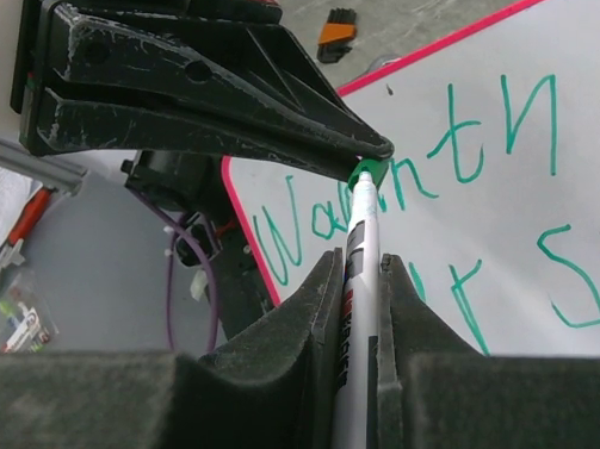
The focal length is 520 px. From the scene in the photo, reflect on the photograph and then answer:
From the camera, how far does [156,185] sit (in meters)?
0.526

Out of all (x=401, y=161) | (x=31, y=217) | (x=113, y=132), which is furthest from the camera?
(x=31, y=217)

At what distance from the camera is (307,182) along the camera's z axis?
0.366m

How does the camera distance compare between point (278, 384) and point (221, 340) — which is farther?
point (221, 340)

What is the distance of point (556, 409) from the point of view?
0.103 feet

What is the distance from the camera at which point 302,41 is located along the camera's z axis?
67.5cm

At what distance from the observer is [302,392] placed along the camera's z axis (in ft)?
0.242

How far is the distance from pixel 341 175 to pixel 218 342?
16.26 inches

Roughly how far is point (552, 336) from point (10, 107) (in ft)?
1.000

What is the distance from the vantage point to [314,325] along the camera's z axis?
94 mm

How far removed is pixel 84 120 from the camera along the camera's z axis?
0.190 metres

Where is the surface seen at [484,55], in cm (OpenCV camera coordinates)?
(11.1, -10.3, 29.6)

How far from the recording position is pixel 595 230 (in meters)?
0.286

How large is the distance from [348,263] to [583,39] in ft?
0.749

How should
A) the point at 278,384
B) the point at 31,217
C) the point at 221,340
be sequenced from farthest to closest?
1. the point at 31,217
2. the point at 221,340
3. the point at 278,384

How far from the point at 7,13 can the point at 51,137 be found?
4.0 centimetres

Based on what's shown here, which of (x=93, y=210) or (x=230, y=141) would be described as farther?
(x=93, y=210)

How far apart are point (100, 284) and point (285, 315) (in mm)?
707

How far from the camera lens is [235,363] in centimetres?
7.5

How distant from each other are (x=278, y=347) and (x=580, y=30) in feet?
0.914

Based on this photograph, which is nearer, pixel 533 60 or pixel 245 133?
pixel 245 133

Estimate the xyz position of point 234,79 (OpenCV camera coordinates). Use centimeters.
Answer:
(-2.4, -5.4, 19.4)

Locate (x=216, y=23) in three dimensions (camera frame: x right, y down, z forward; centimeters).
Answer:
(-3.3, -8.0, 20.9)
